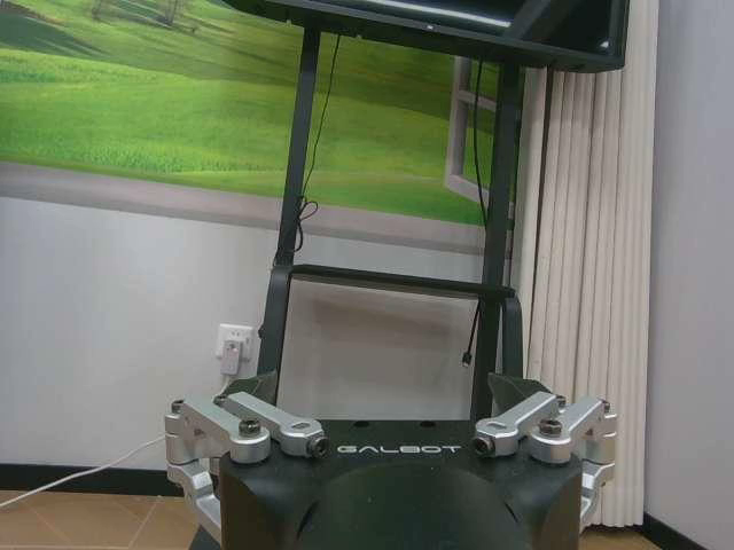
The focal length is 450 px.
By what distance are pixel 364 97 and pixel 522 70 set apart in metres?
0.448

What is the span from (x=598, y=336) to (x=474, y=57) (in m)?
0.763

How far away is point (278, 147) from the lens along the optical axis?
3.863 ft

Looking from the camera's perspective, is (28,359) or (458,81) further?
(458,81)

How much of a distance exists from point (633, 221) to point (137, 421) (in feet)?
4.476

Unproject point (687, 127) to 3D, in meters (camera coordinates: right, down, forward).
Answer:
(0.845, -0.392, 1.148)

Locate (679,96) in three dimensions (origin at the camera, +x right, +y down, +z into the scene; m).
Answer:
(0.847, -0.486, 1.181)

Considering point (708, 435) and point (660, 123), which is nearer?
point (708, 435)

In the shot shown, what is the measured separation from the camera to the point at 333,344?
1184 millimetres

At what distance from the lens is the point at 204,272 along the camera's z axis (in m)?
1.135

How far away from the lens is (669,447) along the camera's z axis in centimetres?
110.3

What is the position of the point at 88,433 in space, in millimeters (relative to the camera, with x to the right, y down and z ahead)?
(-655, 373, 1076)

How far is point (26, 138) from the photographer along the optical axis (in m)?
1.079

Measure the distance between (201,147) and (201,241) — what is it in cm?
24.2

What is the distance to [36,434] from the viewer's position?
1.058 m

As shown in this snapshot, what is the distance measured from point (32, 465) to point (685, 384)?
1.567 m

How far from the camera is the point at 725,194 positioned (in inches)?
40.70

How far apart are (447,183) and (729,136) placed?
2.162 ft

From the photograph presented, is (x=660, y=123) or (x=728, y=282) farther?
(x=660, y=123)

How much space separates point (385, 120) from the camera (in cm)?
122.9

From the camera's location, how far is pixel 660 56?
125.7cm
